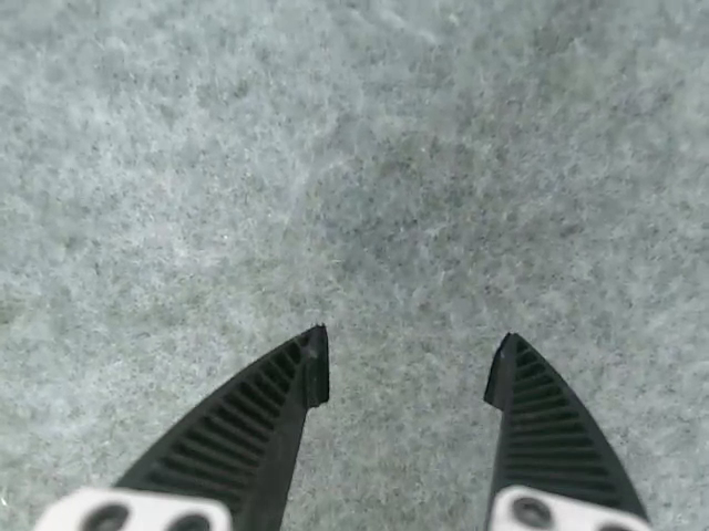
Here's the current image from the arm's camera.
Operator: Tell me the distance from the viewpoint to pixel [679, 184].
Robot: About 14.8 centimeters.
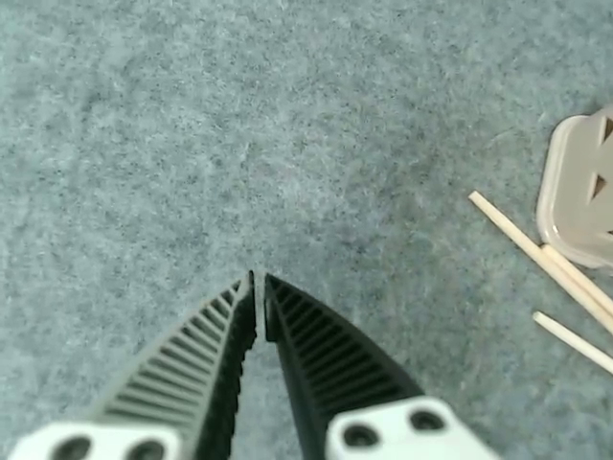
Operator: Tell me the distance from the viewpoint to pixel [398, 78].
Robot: About 17.0 centimeters.
